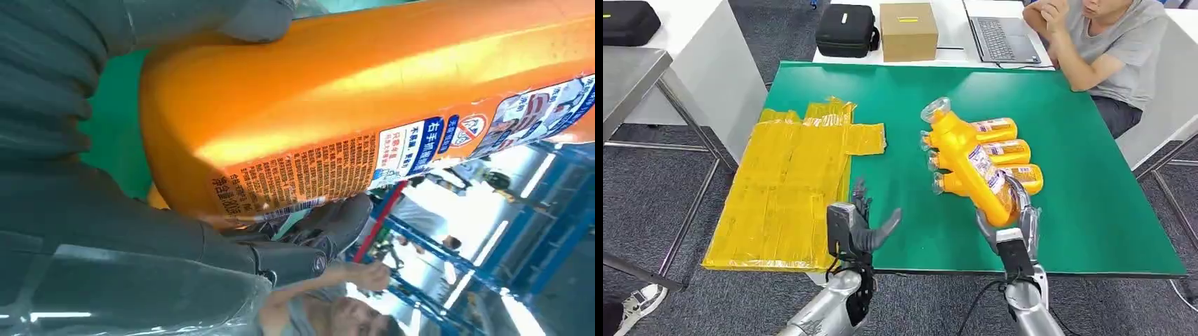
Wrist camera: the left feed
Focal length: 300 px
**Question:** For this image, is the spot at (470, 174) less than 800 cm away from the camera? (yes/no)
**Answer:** Yes.

